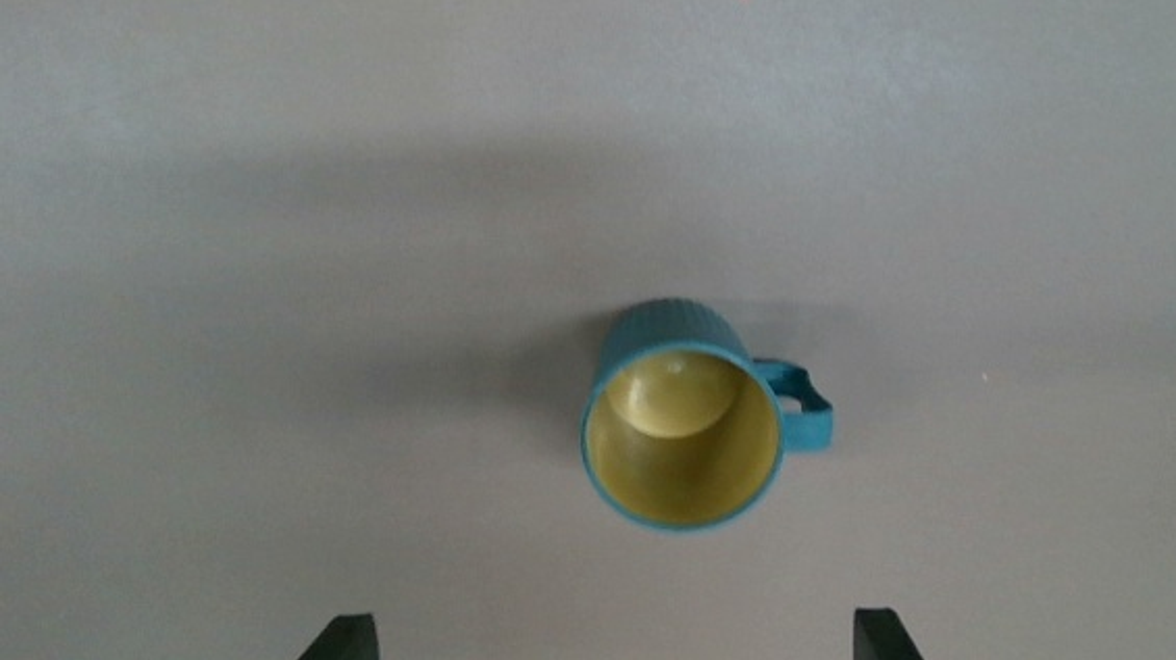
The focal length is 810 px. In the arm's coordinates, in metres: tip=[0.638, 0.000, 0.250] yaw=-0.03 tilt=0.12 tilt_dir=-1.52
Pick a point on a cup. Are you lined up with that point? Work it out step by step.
Cup: pixel (692, 432)
Spot straight below the gripper: (639, 332)
Error right in the picture ≈ 0.027 m
Error up in the picture ≈ -0.054 m
Picture right, in the arm's axes = (cos(yaw), sin(yaw)) = (cos(-0.03), sin(-0.03)) = (1.000, -0.030)
Picture up, in the arm's axes = (-sin(yaw), cos(yaw)) = (0.030, 1.000)
Move = error right · picture right + error up · picture up = 0.027 · (1.000, -0.030) + (-0.054) · (0.030, 1.000) = (0.025, -0.055) m
Goal = tip + move = (0.638, 0.000) + (0.025, -0.055) = (0.663, -0.055) m
Length of the move = √(0.025² + (-0.055)²) = 0.060 m
Lined up (within 0.02 m)? 0.060 ≥ 0.02, so no
